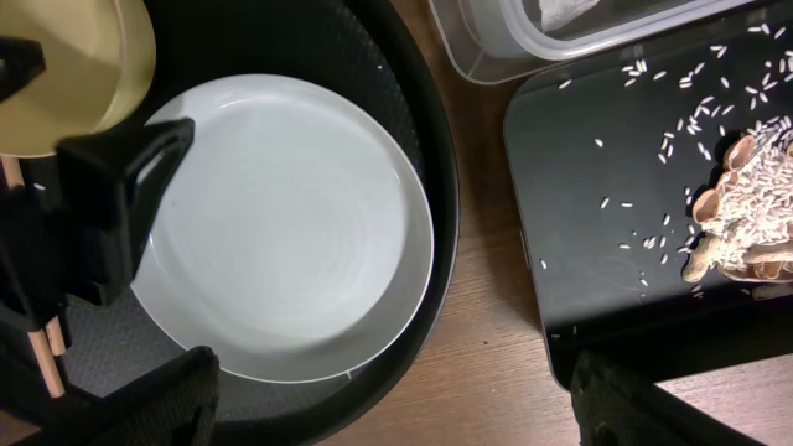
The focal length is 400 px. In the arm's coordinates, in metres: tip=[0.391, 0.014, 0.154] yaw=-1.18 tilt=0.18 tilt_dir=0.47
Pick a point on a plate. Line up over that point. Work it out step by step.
Plate: pixel (281, 279)
Going straight down, the gripper lands at: (398, 218)
Error right in the picture ≈ -0.074 m
Error up in the picture ≈ -0.042 m
Picture right, in the arm's axes = (cos(yaw), sin(yaw)) = (cos(-1.18), sin(-1.18)) = (0.381, -0.925)
Picture up, in the arm's axes = (-sin(yaw), cos(yaw)) = (0.925, 0.381)
Move = error right * picture right + error up * picture up = -0.074 * (0.381, -0.925) + (-0.042) * (0.925, 0.381) = (-0.067, 0.052) m
Target = tip + move = (0.391, 0.014) + (-0.067, 0.052) = (0.324, 0.066) m
Length of the move = sqrt((-0.067)^2 + 0.052^2) = 0.085 m
Lined up already (within 0.02 m)? 0.085 >= 0.02, so no
